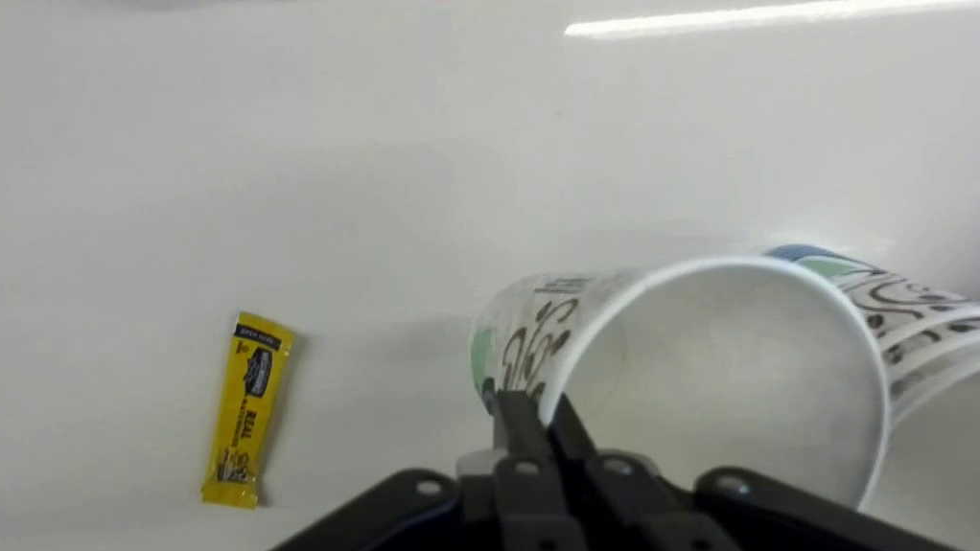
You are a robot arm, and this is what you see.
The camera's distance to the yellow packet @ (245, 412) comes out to 336 millimetres.
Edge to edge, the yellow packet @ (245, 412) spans 27 millimetres.
